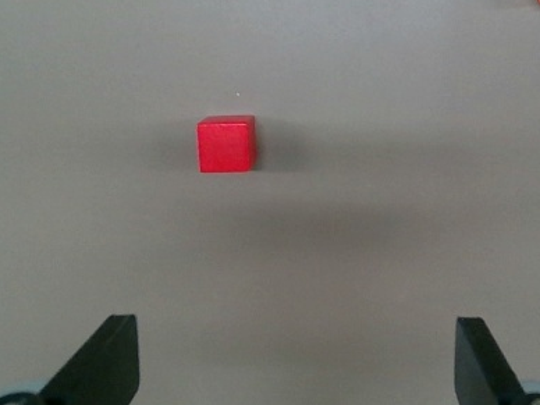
open gripper how much for the red cube? A rough figure will do.
Answer:
6 centimeters
Camera distance of the red cube? A rough figure will do.
Answer:
51 centimeters
